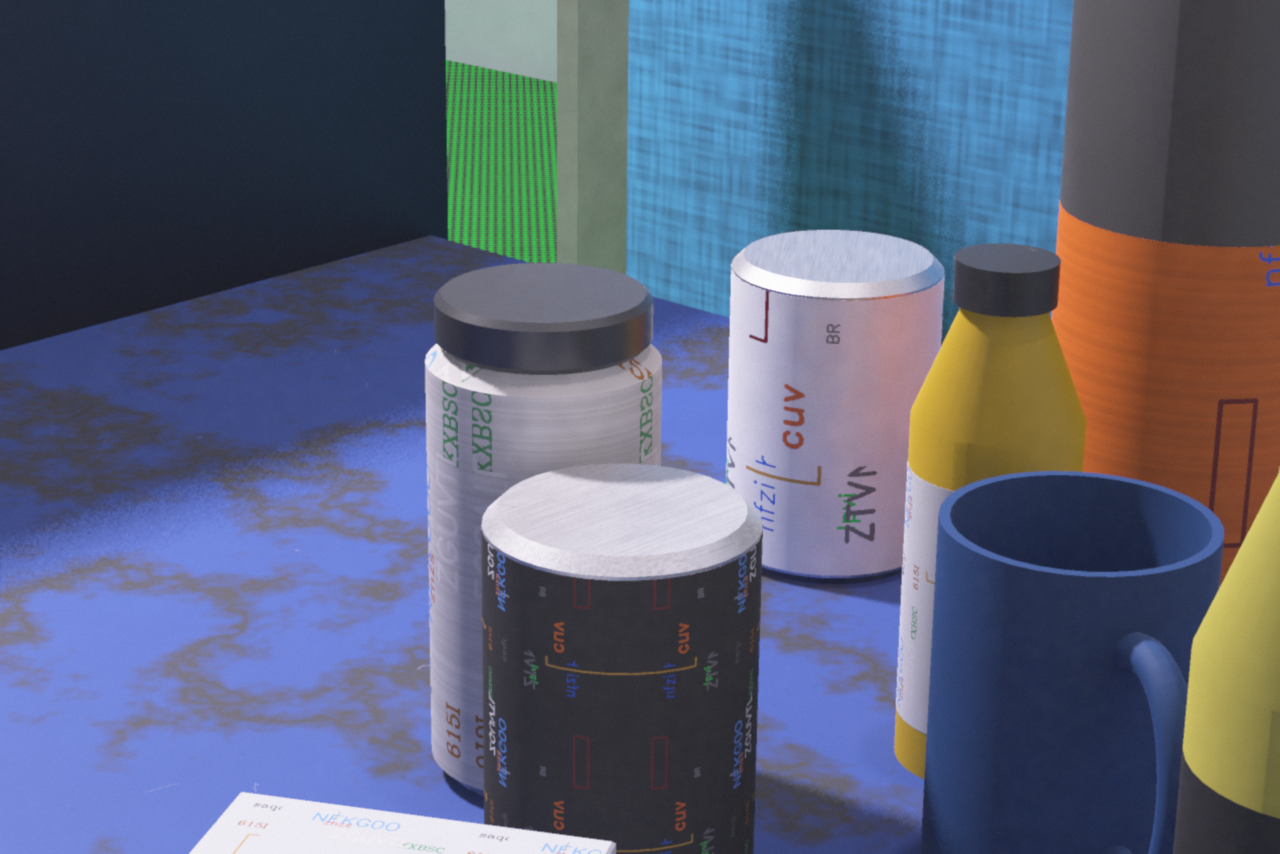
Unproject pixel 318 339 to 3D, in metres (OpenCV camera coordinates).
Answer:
(-0.143, -0.039, 1.186)

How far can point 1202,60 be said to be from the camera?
29.99 inches

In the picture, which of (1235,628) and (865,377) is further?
(865,377)

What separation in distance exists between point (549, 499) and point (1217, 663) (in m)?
0.220

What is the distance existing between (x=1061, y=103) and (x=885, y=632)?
0.456 meters

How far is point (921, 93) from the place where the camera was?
1329 mm

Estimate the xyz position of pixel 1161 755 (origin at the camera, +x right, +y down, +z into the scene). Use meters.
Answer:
(0.127, 0.080, 0.650)

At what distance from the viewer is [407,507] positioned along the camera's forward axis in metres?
0.997

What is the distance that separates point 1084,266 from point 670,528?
0.188 meters

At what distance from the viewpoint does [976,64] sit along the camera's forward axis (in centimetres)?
130.2

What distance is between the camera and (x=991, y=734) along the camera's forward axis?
27.21 inches

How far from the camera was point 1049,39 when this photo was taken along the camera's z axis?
1.270 m

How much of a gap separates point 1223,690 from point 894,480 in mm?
388

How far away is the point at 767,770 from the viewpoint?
2.623ft

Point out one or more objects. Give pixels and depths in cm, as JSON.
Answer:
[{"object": "can", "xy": [622, 659], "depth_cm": 67.5}]

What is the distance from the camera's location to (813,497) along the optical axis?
0.919 m

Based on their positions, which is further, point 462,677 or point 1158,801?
point 462,677

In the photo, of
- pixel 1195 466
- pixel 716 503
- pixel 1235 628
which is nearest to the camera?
pixel 1235 628
